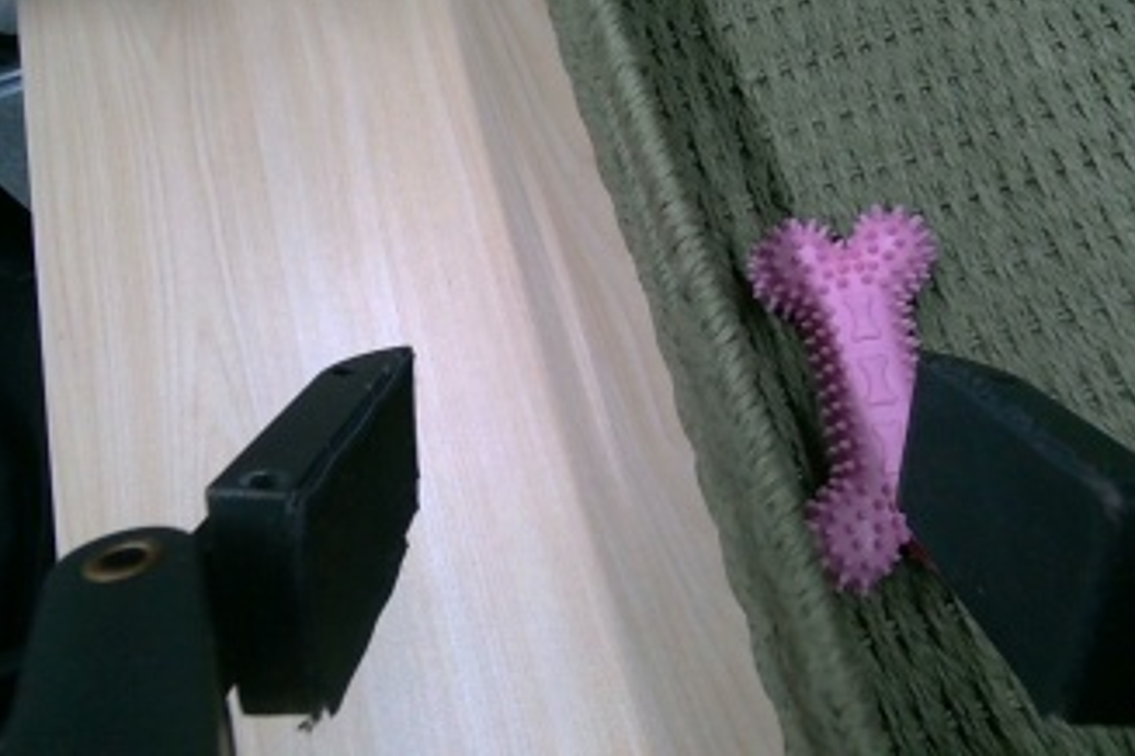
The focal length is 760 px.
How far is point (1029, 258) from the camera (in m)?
0.257
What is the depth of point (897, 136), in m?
0.277
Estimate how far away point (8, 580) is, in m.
0.339
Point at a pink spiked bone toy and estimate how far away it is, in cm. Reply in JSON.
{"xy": [838, 286], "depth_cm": 23.5}
